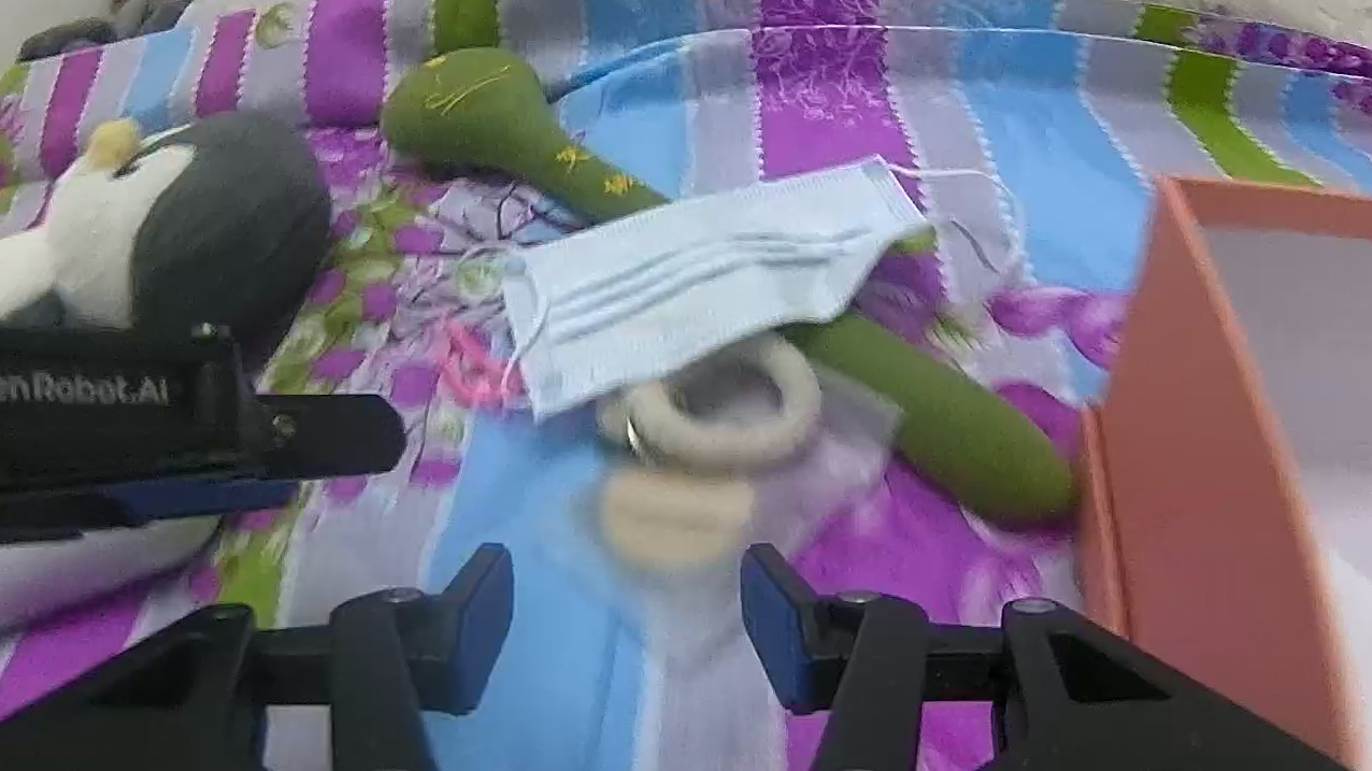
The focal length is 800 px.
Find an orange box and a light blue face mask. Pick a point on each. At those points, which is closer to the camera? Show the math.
Orange box: pixel (1278, 446), depth ~ 10.7 cm
Light blue face mask: pixel (627, 300), depth ~ 30.4 cm
Comparison: 10.7 < 30.4
Closer: orange box
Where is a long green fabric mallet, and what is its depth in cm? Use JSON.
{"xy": [466, 106], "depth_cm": 43.3}
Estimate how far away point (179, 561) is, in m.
0.287
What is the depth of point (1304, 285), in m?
0.173
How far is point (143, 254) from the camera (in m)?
0.303
